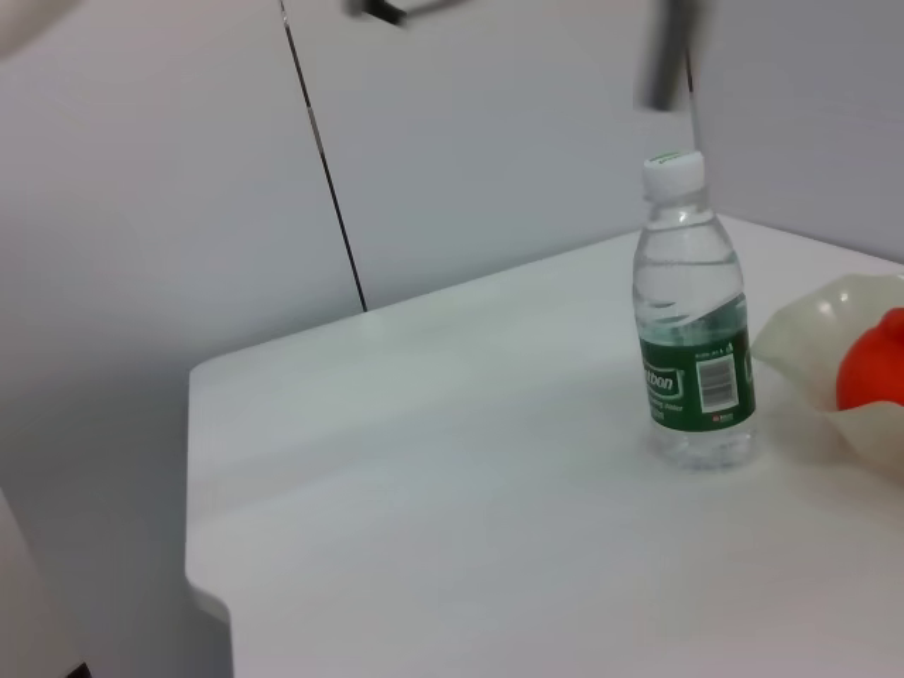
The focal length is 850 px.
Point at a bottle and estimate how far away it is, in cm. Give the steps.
Pixel: (688, 281)
Opposite edges: (669, 154), (712, 468)
Size in the image = √((712 − 669)² + (468 − 154)²) = 317 px
Physical size ≈ 17.7 cm
Depth = focal length × physical size ÷ size in the image = 850 × 17.7 ÷ 317 = 47.5 cm
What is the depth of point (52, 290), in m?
0.825
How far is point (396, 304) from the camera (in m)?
0.903
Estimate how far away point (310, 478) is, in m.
0.586
